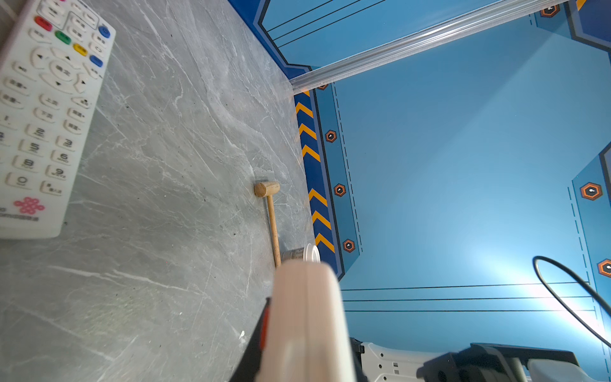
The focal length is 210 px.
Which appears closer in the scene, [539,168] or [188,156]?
[188,156]

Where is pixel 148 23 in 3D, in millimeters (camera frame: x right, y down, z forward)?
(-178, -183, 255)

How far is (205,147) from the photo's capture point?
31.3cm

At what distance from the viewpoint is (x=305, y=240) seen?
2.193 ft

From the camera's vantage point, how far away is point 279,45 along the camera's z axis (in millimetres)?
655

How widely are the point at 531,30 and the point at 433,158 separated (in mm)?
427

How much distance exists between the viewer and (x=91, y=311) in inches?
6.56

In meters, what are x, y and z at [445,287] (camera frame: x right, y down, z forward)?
(0.485, 0.308, 0.702)

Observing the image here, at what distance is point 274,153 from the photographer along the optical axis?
0.547 metres

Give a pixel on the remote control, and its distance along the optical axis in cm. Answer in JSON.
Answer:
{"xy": [48, 121], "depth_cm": 14.4}

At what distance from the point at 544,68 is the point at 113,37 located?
100.6 cm

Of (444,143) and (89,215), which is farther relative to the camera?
(444,143)

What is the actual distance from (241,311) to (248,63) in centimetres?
47.3

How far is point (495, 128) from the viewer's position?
66.0cm

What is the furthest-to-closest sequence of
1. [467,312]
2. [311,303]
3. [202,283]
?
[467,312]
[202,283]
[311,303]

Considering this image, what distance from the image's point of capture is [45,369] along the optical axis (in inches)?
5.53

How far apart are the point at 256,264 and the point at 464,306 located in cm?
71.3

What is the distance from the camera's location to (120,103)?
21.1cm
